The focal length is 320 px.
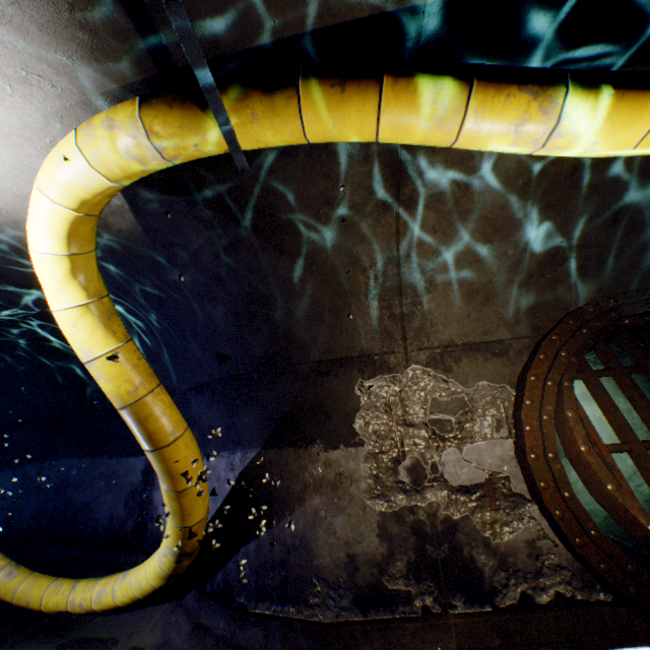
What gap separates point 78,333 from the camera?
2705 millimetres

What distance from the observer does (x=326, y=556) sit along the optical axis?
3.29m

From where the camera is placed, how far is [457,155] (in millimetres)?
2857

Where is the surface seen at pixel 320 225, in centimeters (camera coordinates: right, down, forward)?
(-5, -99, 325)

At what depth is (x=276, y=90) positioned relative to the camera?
191cm

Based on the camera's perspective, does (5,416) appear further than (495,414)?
Yes

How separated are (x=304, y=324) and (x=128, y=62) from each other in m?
2.52

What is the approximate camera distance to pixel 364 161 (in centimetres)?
285

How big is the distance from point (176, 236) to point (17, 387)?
273 inches

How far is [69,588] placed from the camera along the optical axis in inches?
187

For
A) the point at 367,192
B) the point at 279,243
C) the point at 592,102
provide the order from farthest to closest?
the point at 279,243
the point at 367,192
the point at 592,102

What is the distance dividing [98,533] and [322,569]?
220 inches

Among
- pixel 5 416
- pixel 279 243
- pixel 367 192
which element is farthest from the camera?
pixel 5 416

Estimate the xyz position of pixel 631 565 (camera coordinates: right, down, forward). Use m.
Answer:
(2.64, 2.07, 2.80)

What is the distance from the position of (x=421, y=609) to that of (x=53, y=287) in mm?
4353

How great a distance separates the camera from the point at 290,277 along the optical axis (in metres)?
3.53

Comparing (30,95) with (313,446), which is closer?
(30,95)

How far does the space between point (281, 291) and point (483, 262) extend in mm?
2194

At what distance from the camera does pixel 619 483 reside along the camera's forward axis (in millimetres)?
2658

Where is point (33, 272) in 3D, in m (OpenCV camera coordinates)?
(-3.71, -0.66, 4.13)

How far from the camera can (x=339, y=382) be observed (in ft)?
12.0

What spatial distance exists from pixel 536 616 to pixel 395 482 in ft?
5.25
